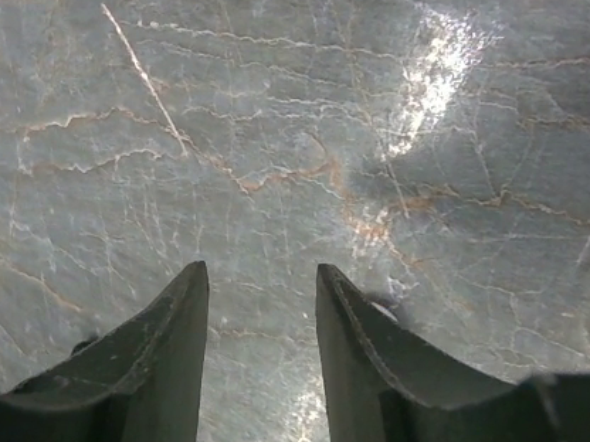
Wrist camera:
Camera-to-pixel (234,325) range, in centimeters? Use a full sentence.
The estimated depth of pixel (234,325) from the camera is 22.7 centimeters.
Which of these two is further from the camera: pixel (176,395), pixel (521,228)? Use a full sentence.
Looking at pixel (176,395) and pixel (521,228), the one further back is pixel (521,228).
Which one is farther, camera-wise: pixel (217,388) or pixel (33,279)? Use a full sentence.
Depth comparison of pixel (217,388) and pixel (33,279): the farther is pixel (33,279).
Quick one: pixel (501,241) nearer the lens than pixel (115,146)?
yep
What is the distance between pixel (115,146) and pixel (521,228), measured point to point, in centimeters? Use a full sentence.
The direct distance between pixel (115,146) and pixel (521,228) works out to 16.1 centimeters.
How distant is pixel (501,241) from pixel (234,325), in centimeters? Use a full sentence.
Pixel (234,325) and pixel (501,241) are 11.2 centimeters apart.
